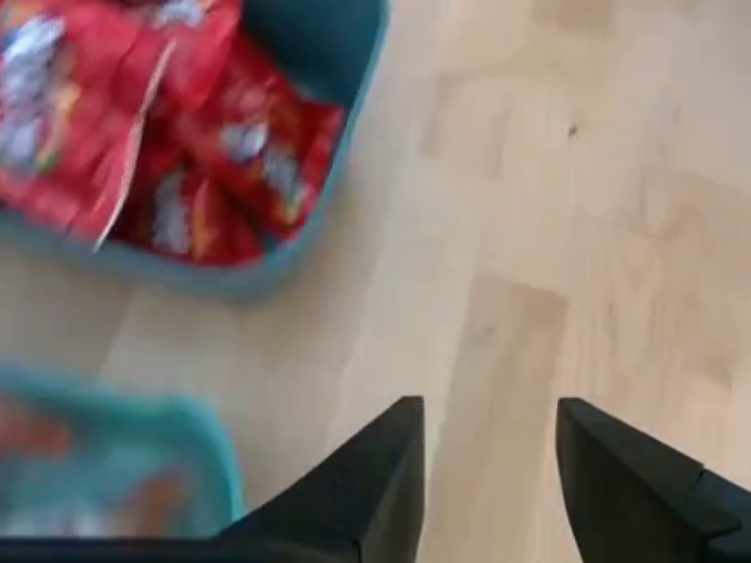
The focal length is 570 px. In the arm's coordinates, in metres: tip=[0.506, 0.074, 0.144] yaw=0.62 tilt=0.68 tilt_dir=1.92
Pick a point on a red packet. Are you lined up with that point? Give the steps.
Red packet: pixel (259, 138)
Spot straight below the gripper: (404, 467)
Gap right in the image ~ -0.066 m
Gap up in the image ~ 0.122 m
Image right, in the arm's axes = (cos(yaw), sin(yaw)) = (cos(0.62), sin(0.62)) = (0.814, 0.581)
Image up, in the arm's axes = (-sin(yaw), cos(yaw)) = (-0.581, 0.814)
Move = gap right * image right + gap up * image up = -0.066 * (0.814, 0.581) + 0.122 * (-0.581, 0.814) = (-0.125, 0.061) m
New position = tip + move = (0.506, 0.074) + (-0.125, 0.061) = (0.381, 0.135) m
Distance to move = sqrt((-0.125)**2 + 0.061**2) = 0.139 m
Lined up (within 0.02 m)? 0.139 >= 0.02, so no
